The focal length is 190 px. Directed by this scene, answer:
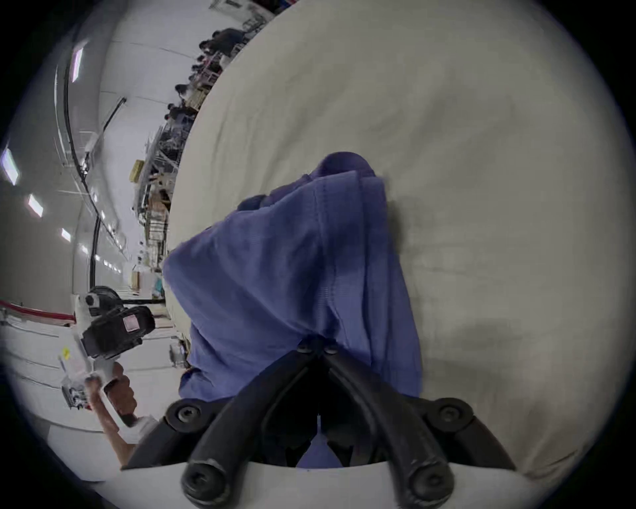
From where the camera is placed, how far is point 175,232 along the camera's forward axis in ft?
1.801

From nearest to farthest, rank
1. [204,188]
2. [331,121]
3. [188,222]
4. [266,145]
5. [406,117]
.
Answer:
[406,117] < [331,121] < [266,145] < [204,188] < [188,222]

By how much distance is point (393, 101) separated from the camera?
86mm

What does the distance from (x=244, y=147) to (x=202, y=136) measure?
449mm

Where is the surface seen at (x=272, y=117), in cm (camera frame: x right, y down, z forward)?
(-4.9, -15.0, 16.7)

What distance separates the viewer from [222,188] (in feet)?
0.759

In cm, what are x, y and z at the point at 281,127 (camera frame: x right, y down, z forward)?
(-3.5, -12.3, 15.3)

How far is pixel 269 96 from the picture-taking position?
7.17 inches

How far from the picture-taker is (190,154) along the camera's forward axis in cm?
57.0

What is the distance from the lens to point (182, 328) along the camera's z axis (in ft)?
1.469

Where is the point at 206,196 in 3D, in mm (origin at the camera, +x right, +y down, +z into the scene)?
(-195, -102, 284)

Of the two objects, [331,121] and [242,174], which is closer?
[331,121]

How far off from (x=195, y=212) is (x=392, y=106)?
1.256 ft

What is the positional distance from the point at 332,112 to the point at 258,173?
3.66 inches

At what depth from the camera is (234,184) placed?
8.14 inches

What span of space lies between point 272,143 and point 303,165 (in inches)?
2.36

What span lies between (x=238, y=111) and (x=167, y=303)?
0.827 meters

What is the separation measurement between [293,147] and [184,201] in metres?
0.517

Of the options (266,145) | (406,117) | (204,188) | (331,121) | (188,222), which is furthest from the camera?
(188,222)

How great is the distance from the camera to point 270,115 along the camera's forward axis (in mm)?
171

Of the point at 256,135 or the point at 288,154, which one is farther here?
the point at 256,135

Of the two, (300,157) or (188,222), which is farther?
(188,222)

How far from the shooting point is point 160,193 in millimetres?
2917
